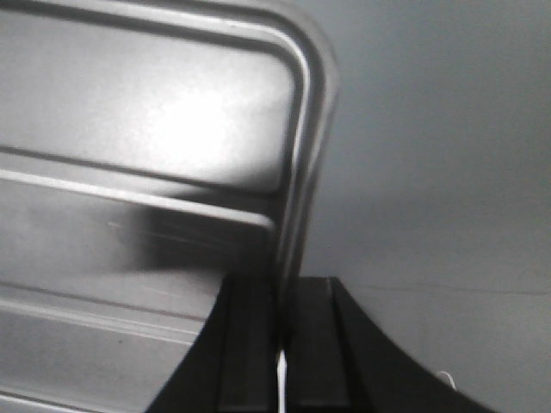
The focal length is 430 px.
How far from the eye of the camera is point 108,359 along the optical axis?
15.3 centimetres

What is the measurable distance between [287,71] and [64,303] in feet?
0.343

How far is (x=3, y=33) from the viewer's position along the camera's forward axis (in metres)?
0.117

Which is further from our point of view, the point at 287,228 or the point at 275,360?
the point at 287,228

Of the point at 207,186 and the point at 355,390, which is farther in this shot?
the point at 207,186

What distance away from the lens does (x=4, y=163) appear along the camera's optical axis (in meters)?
0.126

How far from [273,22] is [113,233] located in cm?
7.8

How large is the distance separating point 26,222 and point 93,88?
0.048m

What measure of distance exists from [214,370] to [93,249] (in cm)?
7.5

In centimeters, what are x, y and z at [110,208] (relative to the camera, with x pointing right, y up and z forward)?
(-4.9, -0.5, 12.8)

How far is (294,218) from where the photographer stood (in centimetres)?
11.8

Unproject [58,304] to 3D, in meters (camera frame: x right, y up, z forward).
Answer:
(-0.072, -0.038, 0.142)

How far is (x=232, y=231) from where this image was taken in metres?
0.125

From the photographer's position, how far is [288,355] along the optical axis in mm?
88

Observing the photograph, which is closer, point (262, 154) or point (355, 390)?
point (355, 390)

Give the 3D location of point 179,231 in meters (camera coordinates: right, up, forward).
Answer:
(-0.028, -0.012, 0.127)

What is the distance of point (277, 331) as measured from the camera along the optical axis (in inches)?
4.19

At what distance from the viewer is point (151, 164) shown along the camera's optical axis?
4.89 inches

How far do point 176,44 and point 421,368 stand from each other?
95 millimetres

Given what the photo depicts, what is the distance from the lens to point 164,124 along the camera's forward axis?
4.74 inches

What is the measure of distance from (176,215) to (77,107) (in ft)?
0.135
